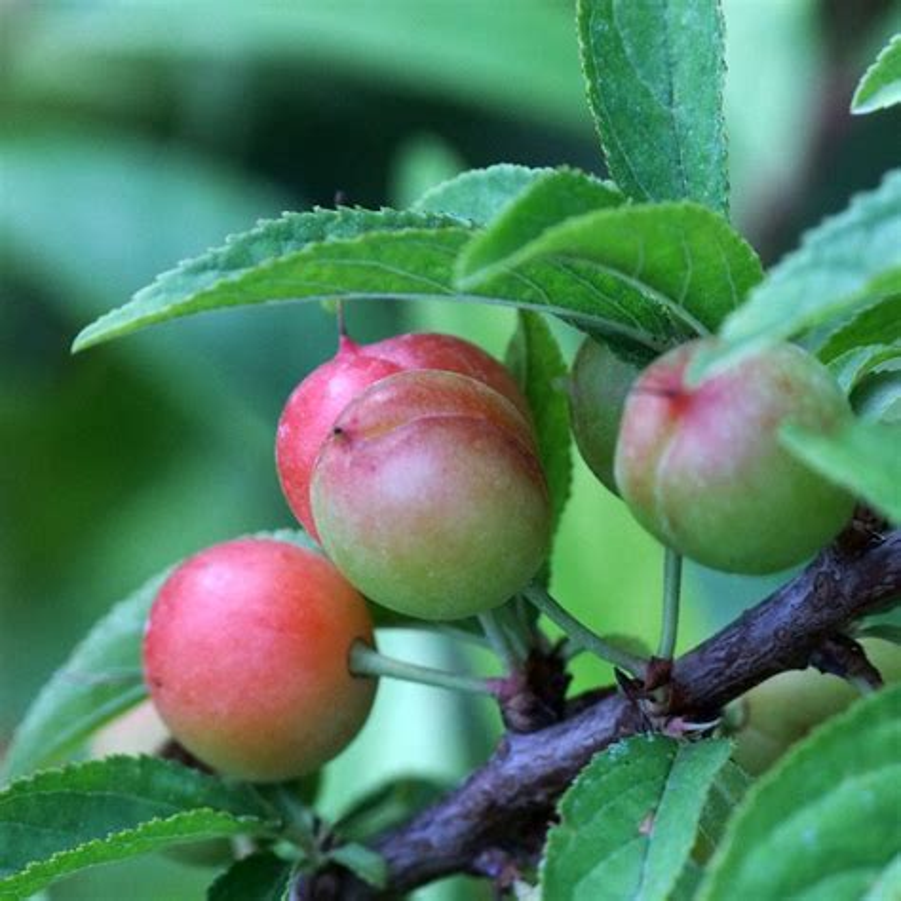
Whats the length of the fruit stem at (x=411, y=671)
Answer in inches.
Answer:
0.8 in
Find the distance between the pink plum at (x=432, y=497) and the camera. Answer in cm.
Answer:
30.2 cm
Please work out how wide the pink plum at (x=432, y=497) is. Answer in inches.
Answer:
1.1 in
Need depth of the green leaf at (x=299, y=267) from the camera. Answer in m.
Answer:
0.281 m
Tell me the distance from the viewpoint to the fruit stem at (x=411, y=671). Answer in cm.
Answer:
33.9 cm
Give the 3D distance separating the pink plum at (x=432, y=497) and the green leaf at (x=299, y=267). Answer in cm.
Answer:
3.5 cm
